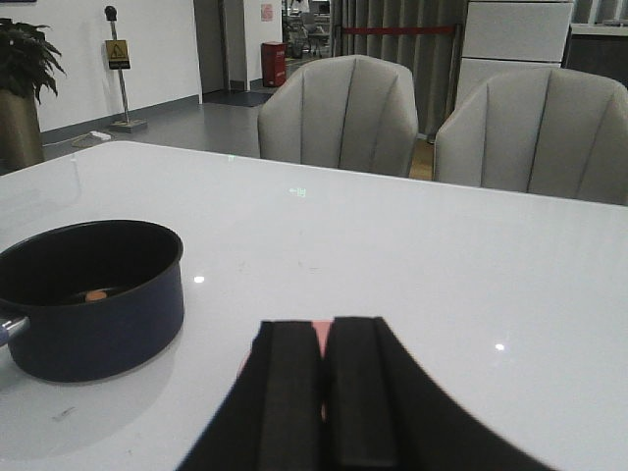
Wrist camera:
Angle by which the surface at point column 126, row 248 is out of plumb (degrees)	2 degrees
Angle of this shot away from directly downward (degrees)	64 degrees
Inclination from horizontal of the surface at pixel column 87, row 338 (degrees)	83 degrees
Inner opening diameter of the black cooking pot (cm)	16.1 cm
